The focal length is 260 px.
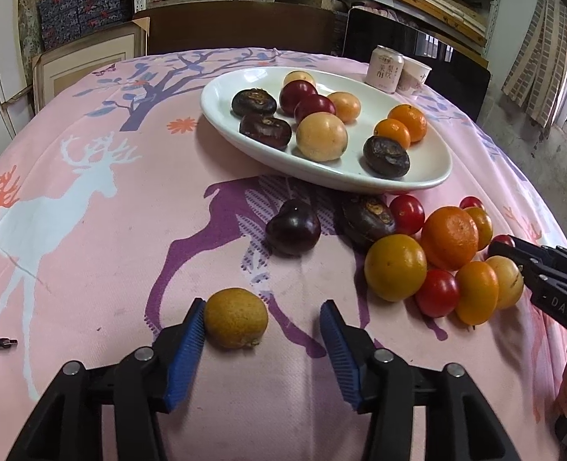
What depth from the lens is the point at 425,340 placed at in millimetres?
126

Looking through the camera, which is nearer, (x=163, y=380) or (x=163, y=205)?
(x=163, y=380)

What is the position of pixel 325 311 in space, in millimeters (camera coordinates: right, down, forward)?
(20, 36, 112)

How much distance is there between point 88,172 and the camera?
0.169 metres

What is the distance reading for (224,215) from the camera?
0.536 ft

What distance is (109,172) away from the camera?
0.569 ft

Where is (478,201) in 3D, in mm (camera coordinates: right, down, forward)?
(185, -30, 190)

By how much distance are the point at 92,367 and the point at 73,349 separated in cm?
1.6

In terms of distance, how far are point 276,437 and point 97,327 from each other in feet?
0.340

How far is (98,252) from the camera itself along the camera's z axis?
0.127 m

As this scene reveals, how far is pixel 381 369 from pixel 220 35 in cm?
121.1

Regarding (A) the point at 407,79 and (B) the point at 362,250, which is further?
(A) the point at 407,79

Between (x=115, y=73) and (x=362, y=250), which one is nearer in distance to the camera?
(x=362, y=250)

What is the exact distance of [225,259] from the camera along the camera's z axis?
0.467ft

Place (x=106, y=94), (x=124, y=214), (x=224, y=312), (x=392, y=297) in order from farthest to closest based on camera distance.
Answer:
(x=106, y=94), (x=124, y=214), (x=392, y=297), (x=224, y=312)

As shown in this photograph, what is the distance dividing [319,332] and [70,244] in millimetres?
163

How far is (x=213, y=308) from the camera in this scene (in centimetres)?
10.3

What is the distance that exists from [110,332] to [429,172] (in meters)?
0.269

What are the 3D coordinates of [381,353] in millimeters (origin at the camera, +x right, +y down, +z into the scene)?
(32, 39, 72)

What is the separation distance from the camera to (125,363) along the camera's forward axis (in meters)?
0.062

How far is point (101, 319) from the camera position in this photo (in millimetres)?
103

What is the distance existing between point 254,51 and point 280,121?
0.422 m

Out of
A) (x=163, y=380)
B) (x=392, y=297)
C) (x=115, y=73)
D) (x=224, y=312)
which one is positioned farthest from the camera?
(x=115, y=73)
